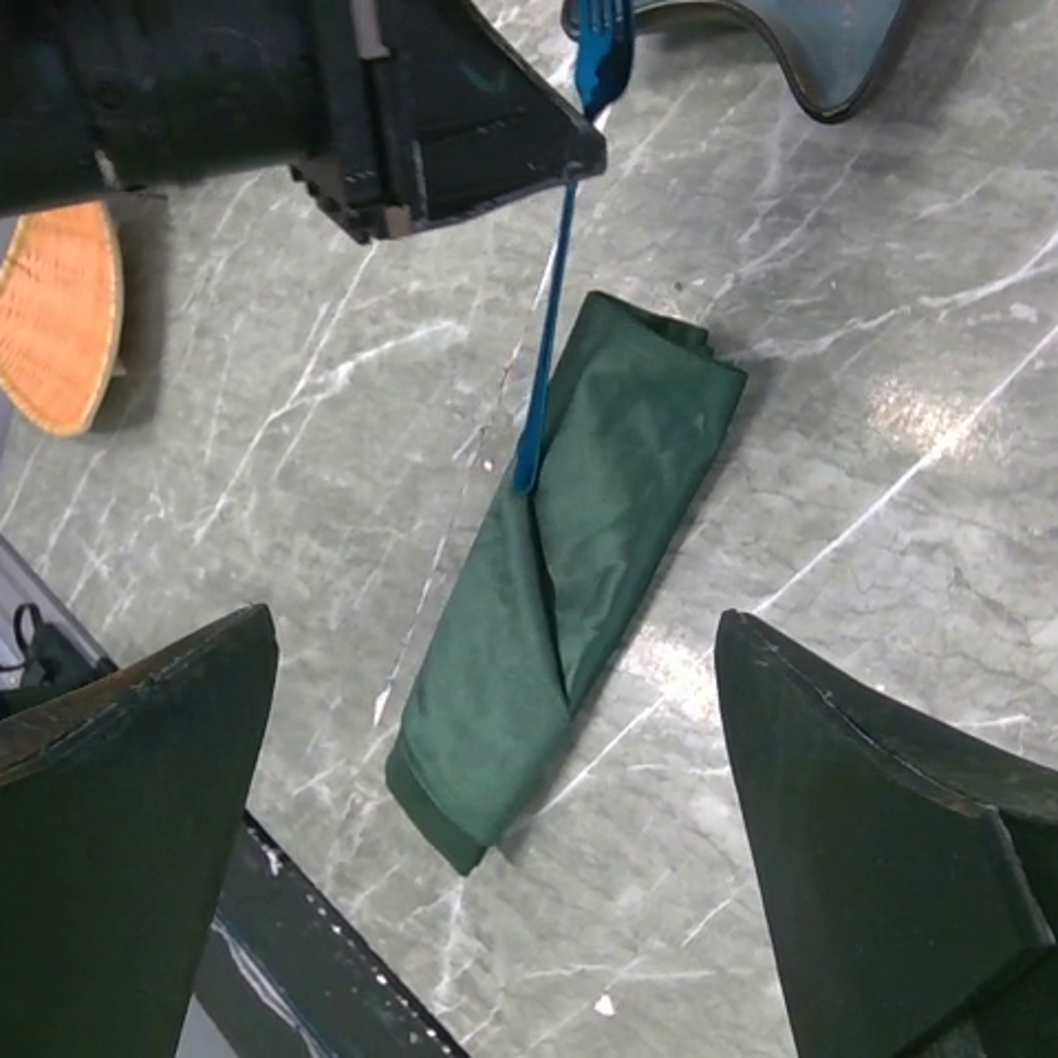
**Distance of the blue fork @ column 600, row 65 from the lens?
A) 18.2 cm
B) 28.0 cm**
B)

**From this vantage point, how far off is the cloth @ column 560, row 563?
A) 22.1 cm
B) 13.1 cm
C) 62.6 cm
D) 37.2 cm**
D)

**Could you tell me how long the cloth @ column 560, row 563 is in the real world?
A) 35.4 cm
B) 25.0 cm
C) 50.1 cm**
B)

